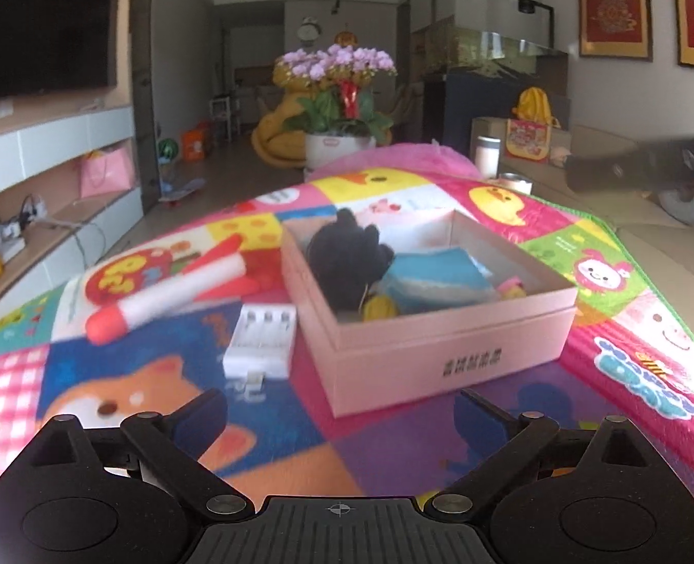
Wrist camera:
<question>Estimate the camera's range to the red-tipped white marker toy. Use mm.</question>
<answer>321</answer>
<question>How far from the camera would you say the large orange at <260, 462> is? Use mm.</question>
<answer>no large orange visible</answer>
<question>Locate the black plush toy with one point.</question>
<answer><348, 260></answer>
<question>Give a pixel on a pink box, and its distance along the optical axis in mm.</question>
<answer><440, 343>, 229 mm</answer>
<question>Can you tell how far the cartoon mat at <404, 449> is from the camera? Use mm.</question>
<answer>212</answer>
